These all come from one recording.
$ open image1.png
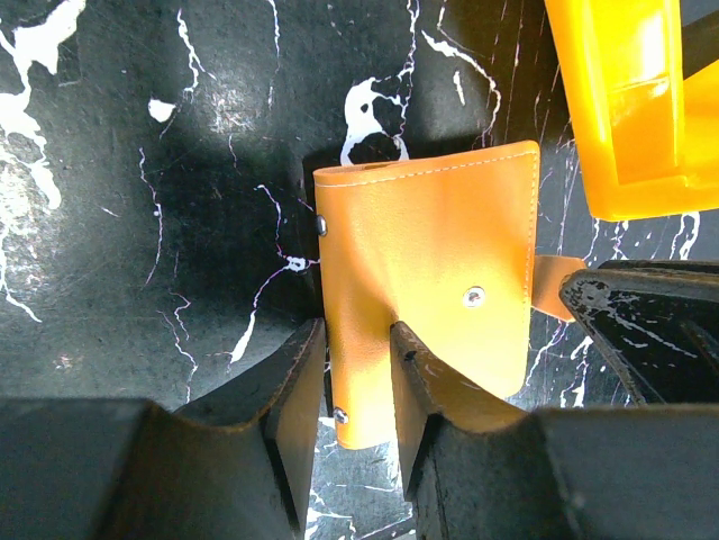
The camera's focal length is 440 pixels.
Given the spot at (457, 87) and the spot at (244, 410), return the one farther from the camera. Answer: The spot at (457, 87)
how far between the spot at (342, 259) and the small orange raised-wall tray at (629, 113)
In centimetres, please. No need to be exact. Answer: 9 cm
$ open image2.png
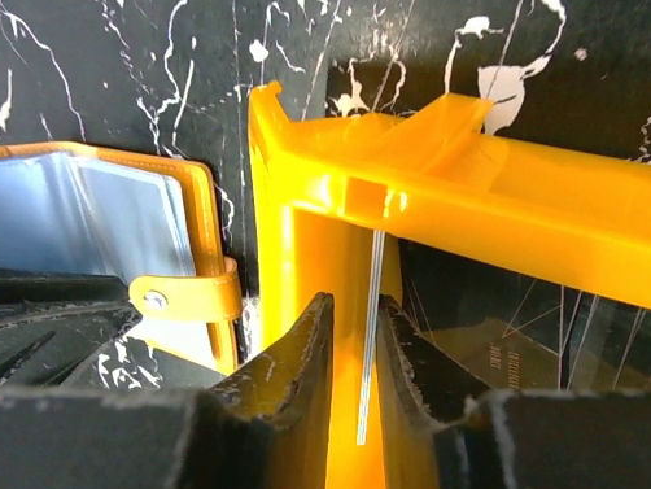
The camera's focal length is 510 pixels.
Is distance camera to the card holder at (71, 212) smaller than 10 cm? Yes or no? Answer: No
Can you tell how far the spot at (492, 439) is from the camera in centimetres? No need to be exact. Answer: 3 cm
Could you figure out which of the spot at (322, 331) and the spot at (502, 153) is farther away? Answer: The spot at (502, 153)
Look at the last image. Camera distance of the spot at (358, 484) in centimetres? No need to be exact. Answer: 17 cm
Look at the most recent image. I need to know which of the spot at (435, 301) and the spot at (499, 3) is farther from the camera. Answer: The spot at (435, 301)
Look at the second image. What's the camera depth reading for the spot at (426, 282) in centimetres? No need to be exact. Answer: 18 cm
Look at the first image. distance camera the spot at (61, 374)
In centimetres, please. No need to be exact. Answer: 12 cm
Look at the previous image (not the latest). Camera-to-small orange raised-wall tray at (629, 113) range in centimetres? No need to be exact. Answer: 13 cm
